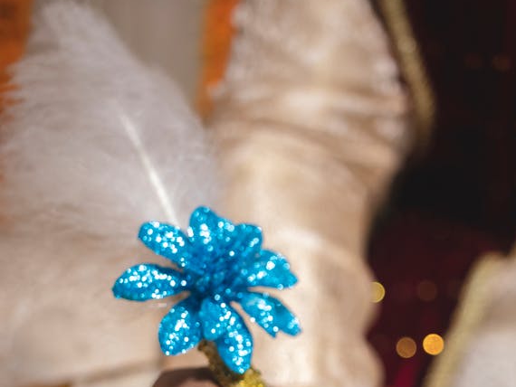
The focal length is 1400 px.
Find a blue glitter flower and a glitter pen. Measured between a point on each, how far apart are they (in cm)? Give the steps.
Blue glitter flower: pixel (211, 284), depth ≈ 39.5 cm
Glitter pen: pixel (227, 349), depth ≈ 39.0 cm
Gap in the image plane ≈ 1.9 cm
Depth gap = 39.5 - 39.0 = 0.5 cm
Distance = sqrt(gap in the image plane^2 + depth gap^2) = sqrt(1.9^2 + 0.5^2) = 2.0 cm
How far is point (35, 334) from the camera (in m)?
0.509
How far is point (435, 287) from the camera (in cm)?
59.0
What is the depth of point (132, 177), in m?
0.423
